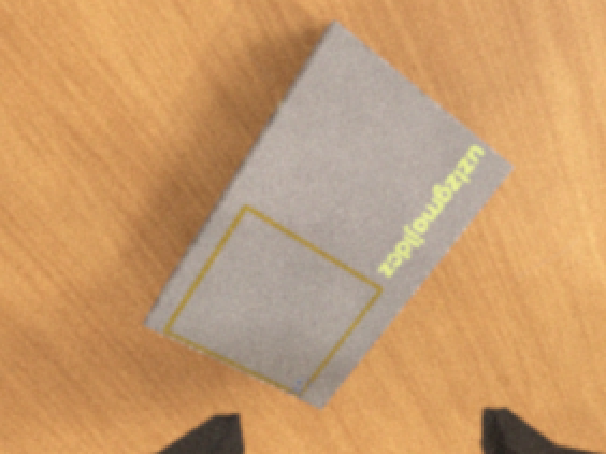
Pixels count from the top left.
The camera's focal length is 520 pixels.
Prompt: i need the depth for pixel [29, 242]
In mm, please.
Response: 205

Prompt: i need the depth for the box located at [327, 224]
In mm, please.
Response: 162

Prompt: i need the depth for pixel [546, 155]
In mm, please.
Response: 193

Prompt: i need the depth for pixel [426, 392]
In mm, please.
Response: 228

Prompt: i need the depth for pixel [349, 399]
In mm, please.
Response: 229

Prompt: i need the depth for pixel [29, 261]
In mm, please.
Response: 208

